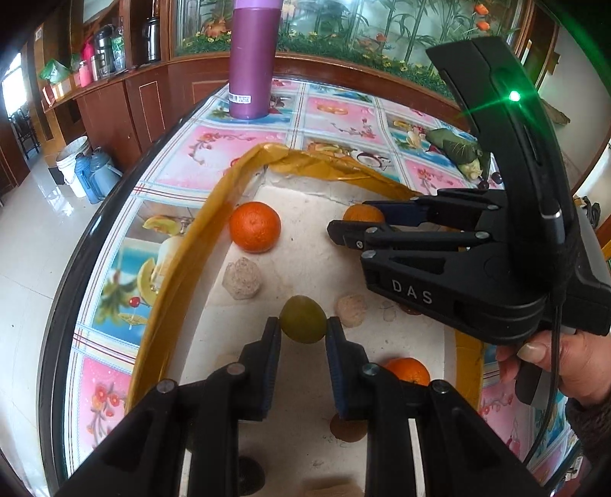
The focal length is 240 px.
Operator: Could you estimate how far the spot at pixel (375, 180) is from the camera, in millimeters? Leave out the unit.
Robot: 185
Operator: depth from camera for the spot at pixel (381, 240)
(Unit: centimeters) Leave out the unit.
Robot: 10.9
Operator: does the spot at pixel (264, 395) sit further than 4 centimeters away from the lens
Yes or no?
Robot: Yes
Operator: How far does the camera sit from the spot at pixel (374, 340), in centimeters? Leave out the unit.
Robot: 15.1
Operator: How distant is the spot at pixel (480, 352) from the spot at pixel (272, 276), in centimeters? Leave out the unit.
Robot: 15.5
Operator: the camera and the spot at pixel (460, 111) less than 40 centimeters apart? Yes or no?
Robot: No
